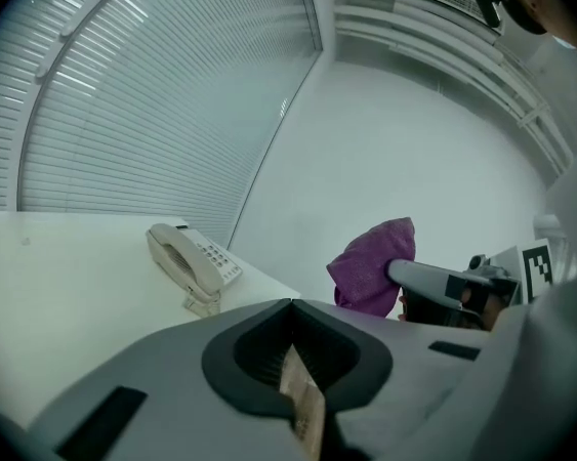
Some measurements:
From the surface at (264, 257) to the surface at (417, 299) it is 104 cm.
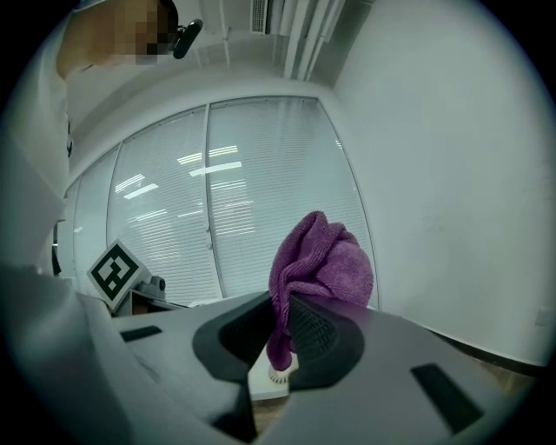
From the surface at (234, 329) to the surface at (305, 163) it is 102 cm.
